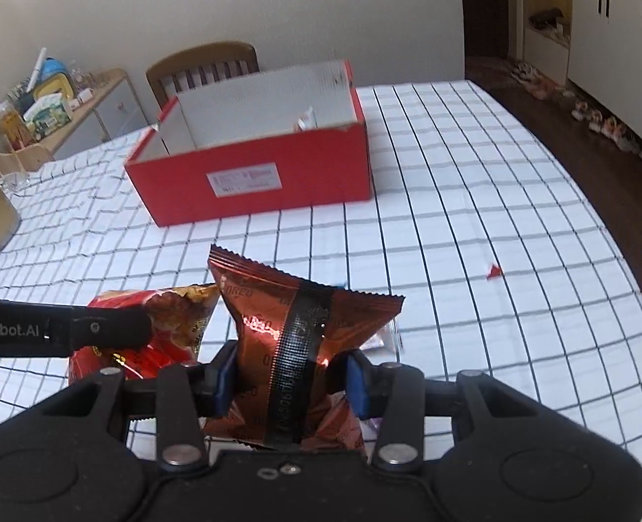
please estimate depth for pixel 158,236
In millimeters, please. 433 millimeters
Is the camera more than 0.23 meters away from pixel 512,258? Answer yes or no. yes
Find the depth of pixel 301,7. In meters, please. 1.011 meters
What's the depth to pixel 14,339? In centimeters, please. 8.7 centimeters
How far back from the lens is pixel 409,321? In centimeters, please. 30.4 centimeters
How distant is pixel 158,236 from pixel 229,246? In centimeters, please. 11.2 centimeters
